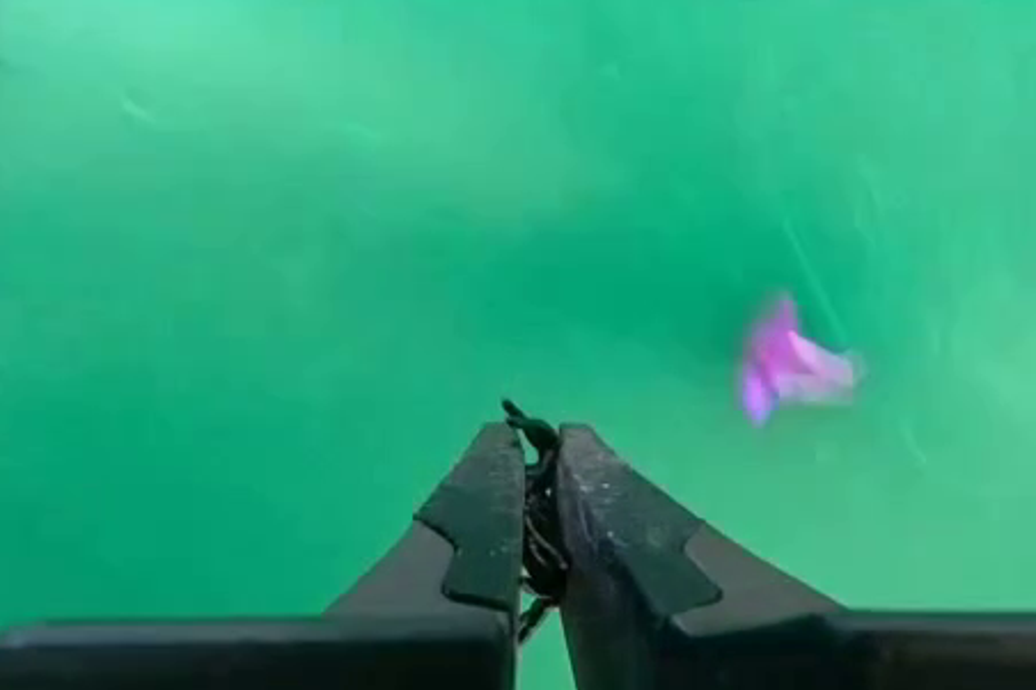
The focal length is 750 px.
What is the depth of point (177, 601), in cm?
20.4
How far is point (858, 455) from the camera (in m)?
0.152
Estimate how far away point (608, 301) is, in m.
0.157
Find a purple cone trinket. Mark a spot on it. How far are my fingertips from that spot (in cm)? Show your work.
Where the fingertips would meet: at (556, 471), depth ~ 10.9 cm
Purple cone trinket: at (789, 363), depth ~ 15.1 cm
Ahead = object depth - fingertip depth = 15.1 - 10.9 = 4.2 cm
Right of the fingertips ~ 5.1 cm
Down from the fingertips ~ -1.5 cm
Total distance = sqrt(ahead**2 + right**2 + down**2) = sqrt(4.2**2 + 5.1**2 + (-1.5)**2) = 6.8 cm
